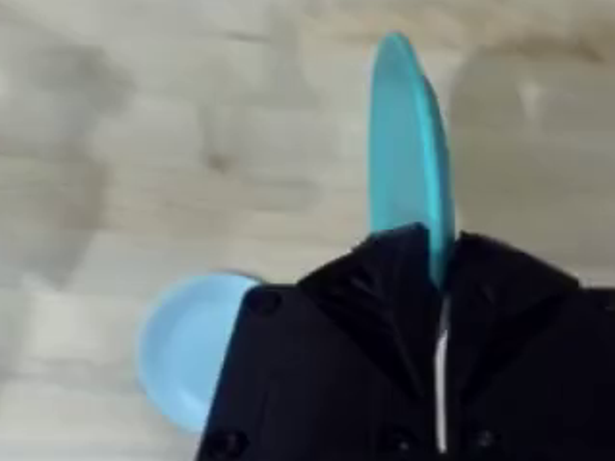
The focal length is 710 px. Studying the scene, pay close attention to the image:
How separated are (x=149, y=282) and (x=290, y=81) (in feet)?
0.55

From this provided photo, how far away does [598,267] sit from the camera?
1.444 feet

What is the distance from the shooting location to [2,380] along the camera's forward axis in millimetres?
537

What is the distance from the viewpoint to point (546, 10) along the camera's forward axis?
42.3 centimetres

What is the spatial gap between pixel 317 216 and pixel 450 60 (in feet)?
0.44

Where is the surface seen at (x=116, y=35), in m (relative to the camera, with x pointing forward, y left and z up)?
(0.485, 0.122, 0.128)

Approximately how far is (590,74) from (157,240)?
1.005 ft

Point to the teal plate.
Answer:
(409, 149)

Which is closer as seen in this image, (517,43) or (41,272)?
(517,43)

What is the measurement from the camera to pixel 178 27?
476mm

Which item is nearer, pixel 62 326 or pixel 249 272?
pixel 249 272

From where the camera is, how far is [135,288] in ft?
1.66

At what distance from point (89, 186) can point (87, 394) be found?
0.14 metres

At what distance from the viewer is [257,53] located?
46.7 cm

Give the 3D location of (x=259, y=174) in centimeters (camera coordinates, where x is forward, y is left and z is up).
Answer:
(47.8, 3.0, 3.7)

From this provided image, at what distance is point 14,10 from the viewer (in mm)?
497

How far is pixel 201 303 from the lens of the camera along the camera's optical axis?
49.4cm

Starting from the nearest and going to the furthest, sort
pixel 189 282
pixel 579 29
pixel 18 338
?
1. pixel 579 29
2. pixel 189 282
3. pixel 18 338
